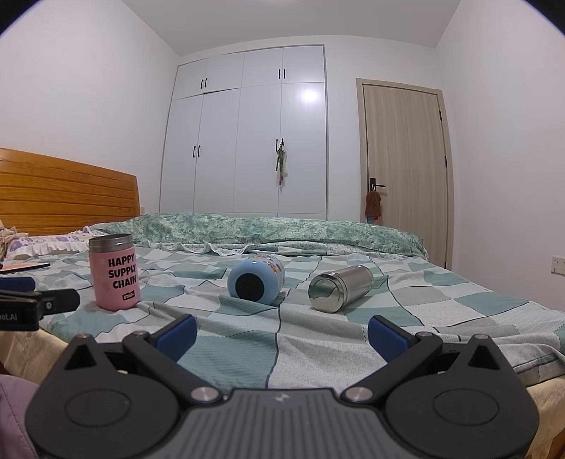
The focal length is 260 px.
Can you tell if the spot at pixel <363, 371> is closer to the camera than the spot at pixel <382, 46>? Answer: Yes
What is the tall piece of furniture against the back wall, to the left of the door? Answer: A white wardrobe
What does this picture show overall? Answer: A gripper with blue-tipped fingers faces a bed with a checked cover, on which a few cups or tumblers are placed, in a white-walled bedroom with a wardrobe and a door.
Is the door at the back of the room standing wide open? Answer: No, the door is closed.
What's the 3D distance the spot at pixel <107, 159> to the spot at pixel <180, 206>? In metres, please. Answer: 0.95 metres
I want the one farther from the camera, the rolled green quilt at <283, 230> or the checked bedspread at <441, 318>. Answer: The rolled green quilt
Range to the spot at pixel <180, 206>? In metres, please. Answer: 2.51 metres
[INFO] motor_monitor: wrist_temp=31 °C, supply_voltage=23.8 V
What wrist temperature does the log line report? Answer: The log line reports a wrist temperature of 31 °C.
